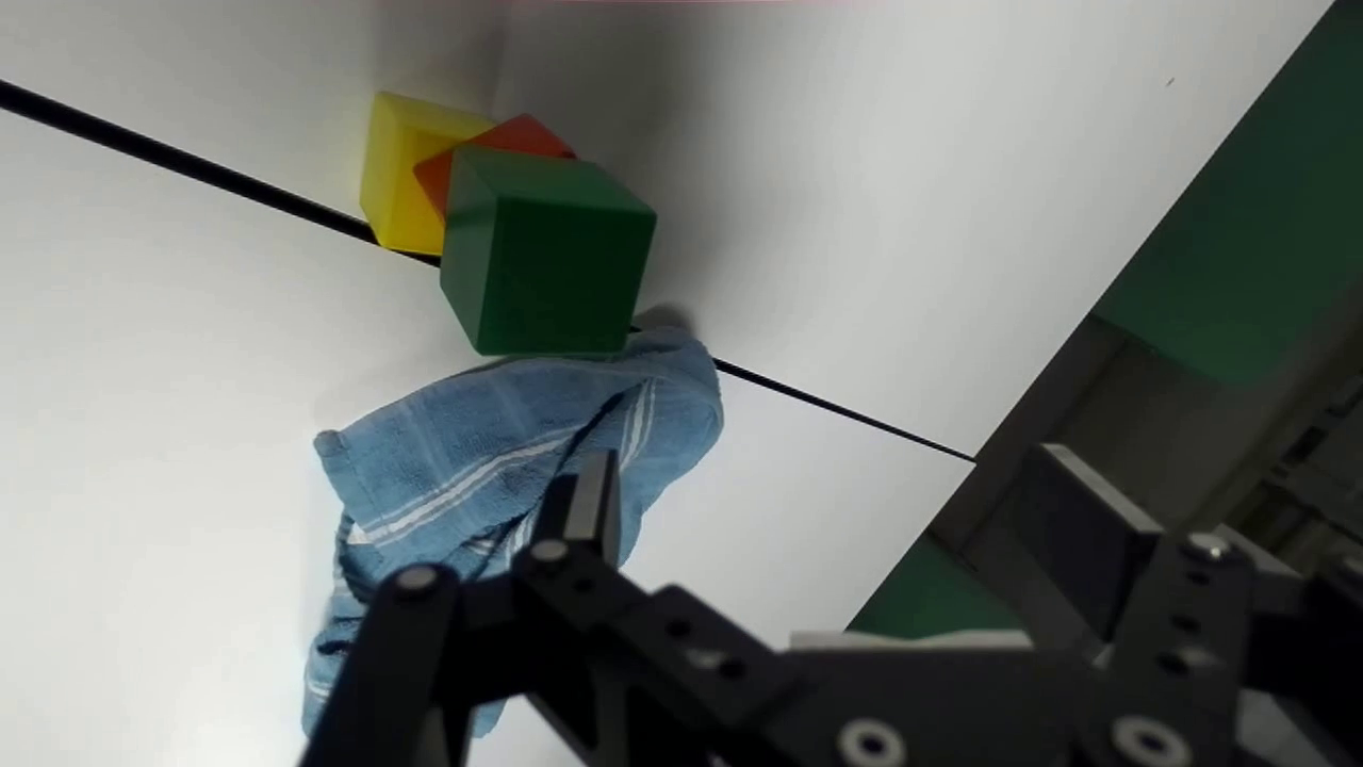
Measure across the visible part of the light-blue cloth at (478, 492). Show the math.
Real size ≈ 23.3 cm
Edge pixels: (334, 572), (712, 364)
Size in pixels = √((712 - 334)² + (572 - 364)²) = 431 px
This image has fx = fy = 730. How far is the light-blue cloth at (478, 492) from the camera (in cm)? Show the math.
Depth = focal length · real size / size in pixels = 730 · 23.3 / 431 = 39.5 cm
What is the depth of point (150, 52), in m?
0.263
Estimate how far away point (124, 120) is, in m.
0.270
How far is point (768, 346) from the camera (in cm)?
49.2
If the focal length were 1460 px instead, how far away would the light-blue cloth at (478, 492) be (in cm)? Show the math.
Depth = focal length · real size / size in pixels = 1460 · 23.3 / 431 = 78.9 cm
